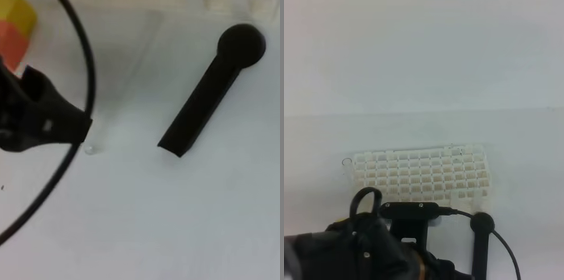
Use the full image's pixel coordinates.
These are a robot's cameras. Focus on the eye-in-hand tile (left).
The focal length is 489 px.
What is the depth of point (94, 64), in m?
0.457
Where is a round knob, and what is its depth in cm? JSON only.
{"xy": [241, 46], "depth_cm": 43.7}
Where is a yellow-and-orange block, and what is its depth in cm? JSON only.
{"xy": [10, 22], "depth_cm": 46.2}
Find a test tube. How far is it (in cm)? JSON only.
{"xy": [127, 83], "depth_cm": 46.4}
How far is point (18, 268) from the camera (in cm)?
41.9
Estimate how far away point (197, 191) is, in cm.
40.7
